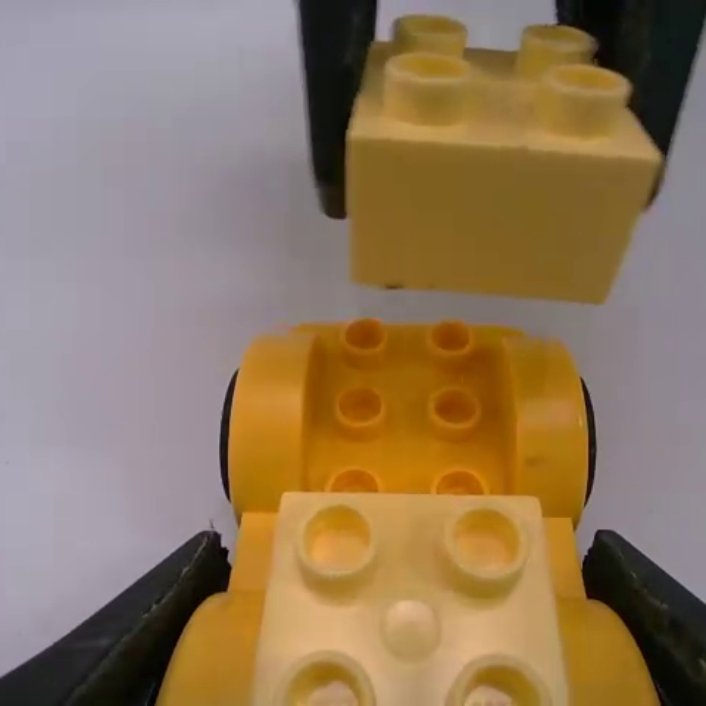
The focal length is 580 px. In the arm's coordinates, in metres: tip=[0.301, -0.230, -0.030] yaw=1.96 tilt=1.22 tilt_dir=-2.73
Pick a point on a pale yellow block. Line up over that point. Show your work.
Pale yellow block: pixel (411, 617)
Where the gripper would land: (398, 566)
Error right in the picture ≈ 0.003 m
Error up in the picture ≈ -0.020 m
Picture right, in the arm's axes = (cos(yaw), sin(yaw)) = (cos(1.96), sin(1.96)) = (-0.379, 0.925)
Picture up, in the arm's axes = (-sin(yaw), cos(yaw)) = (-0.925, -0.379)
Move = error right × picture right + error up × picture up = 0.003 × (-0.379, 0.925) + (-0.020) × (-0.925, -0.379) = (0.017, 0.010) m
New position = tip + move = (0.301, -0.230) + (0.017, 0.010) = (0.318, -0.220) m
Distance to move = √(0.017² + 0.010²) = 0.01972 m
Lined up before moving (within 0.02 m)? 0.01972 < 0.02, so yes
